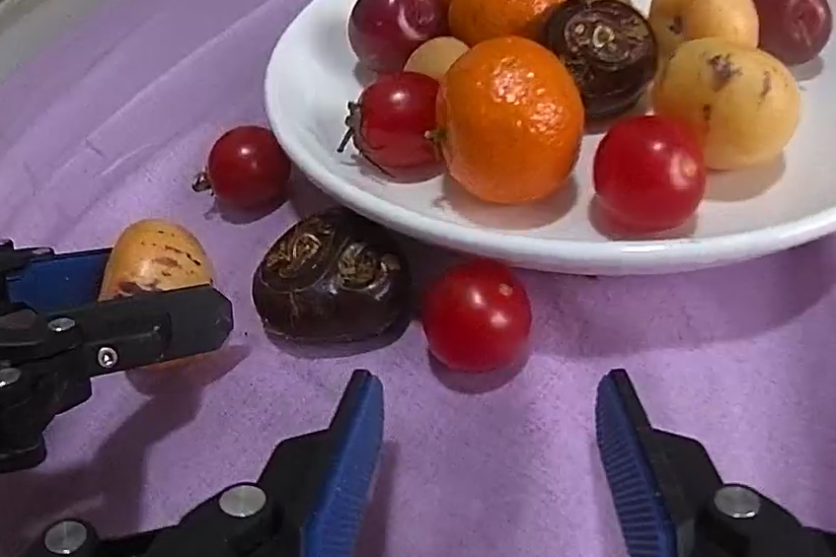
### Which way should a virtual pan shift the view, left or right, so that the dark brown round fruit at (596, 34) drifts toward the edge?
left

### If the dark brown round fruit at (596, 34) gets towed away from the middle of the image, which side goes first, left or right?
right

